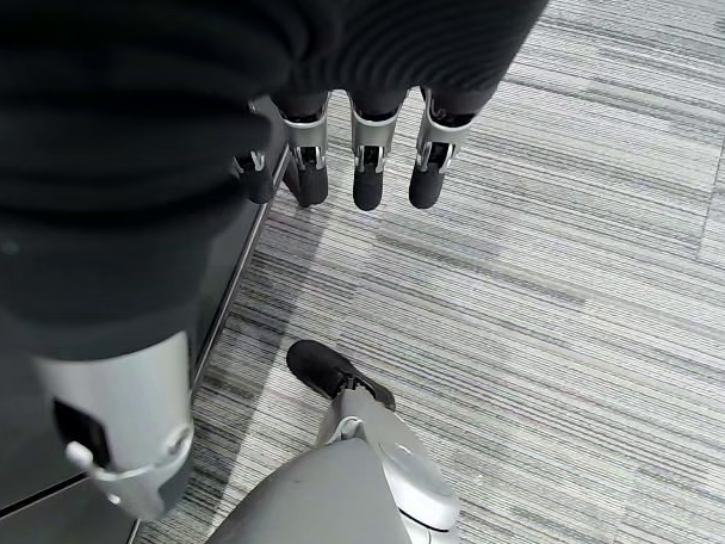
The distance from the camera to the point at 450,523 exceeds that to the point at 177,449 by 17 cm.
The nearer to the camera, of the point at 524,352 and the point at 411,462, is the point at 411,462.
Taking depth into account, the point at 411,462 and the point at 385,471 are 4 cm apart.
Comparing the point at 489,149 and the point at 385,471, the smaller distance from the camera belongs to the point at 385,471.
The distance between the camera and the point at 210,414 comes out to 57 cm.
